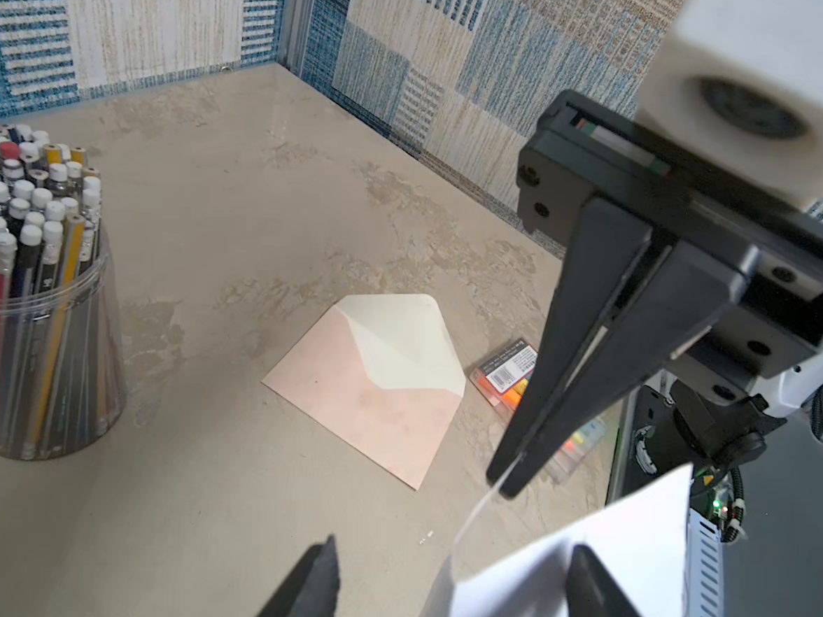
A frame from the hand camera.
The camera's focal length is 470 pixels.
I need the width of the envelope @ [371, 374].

~161 millimetres

